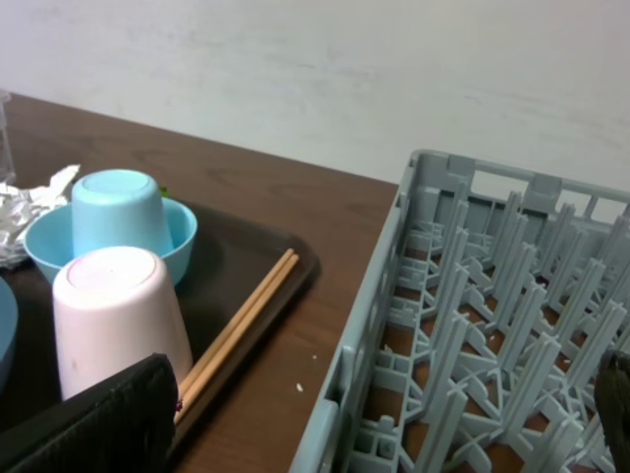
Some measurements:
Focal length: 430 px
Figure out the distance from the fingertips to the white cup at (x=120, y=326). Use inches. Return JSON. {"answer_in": 7.2}
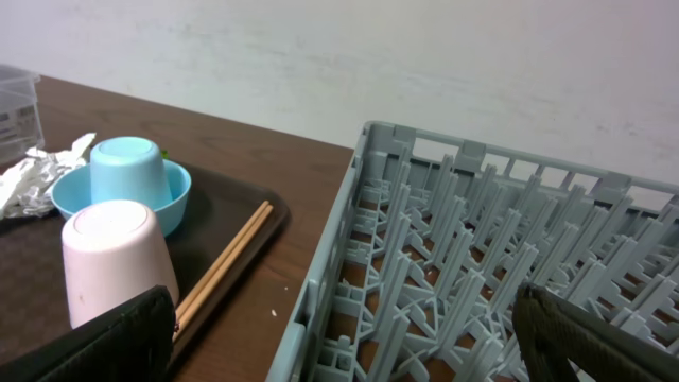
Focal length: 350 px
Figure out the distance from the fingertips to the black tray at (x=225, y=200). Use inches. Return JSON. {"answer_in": 13.8}
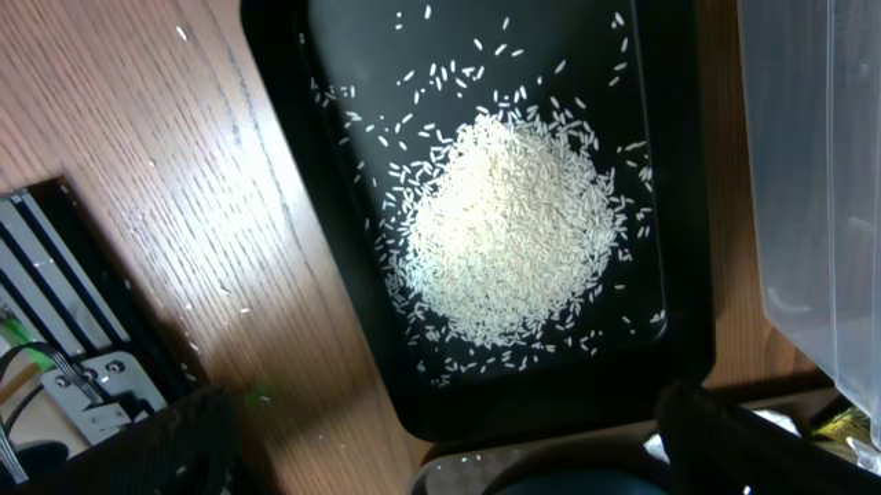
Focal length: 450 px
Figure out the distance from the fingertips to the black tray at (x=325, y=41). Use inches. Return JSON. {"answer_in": 7.9}
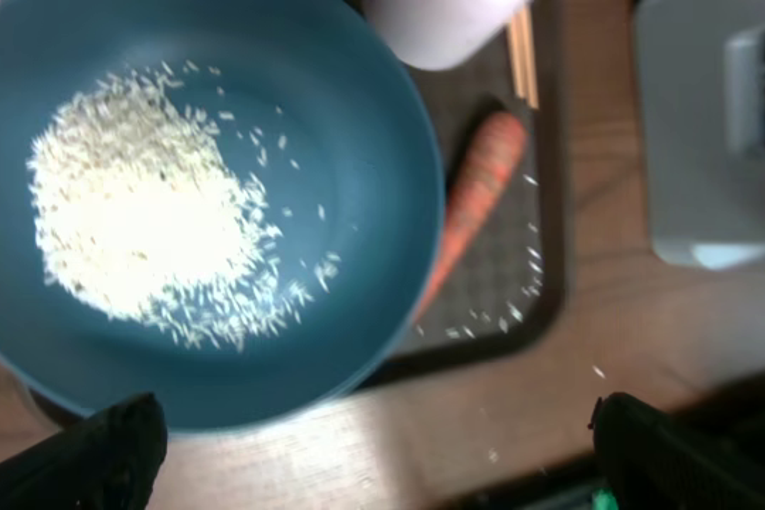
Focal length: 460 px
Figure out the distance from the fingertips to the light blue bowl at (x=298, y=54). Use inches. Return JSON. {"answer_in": 7.0}
